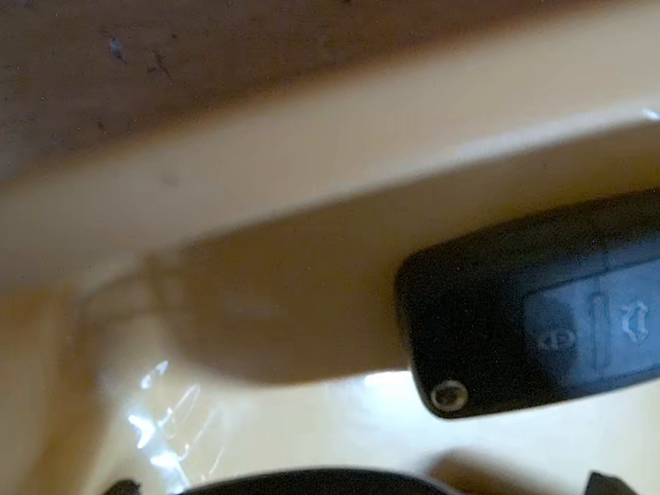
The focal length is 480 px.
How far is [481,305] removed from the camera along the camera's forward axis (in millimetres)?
90

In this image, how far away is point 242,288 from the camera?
10.2cm

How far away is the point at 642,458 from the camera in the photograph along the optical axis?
0.119m

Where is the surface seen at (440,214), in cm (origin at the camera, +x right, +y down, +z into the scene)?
(2.2, -0.6, 9.2)

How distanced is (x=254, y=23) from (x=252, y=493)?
0.234ft

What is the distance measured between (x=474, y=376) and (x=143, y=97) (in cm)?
7.9

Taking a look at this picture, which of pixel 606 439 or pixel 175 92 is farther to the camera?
pixel 606 439

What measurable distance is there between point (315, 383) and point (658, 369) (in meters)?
0.070

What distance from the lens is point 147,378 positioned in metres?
0.111

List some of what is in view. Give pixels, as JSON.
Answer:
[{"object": "storage box", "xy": [322, 118]}]

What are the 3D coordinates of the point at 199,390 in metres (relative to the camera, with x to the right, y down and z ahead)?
(-0.029, 0.030, 0.113)

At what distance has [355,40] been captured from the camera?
82 millimetres

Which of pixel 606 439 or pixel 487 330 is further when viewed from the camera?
pixel 606 439

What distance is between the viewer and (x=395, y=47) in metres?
0.083

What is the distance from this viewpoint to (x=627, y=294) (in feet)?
0.281

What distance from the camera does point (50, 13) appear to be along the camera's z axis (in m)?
0.083

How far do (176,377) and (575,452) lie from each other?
0.096 metres

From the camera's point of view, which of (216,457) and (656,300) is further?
(216,457)
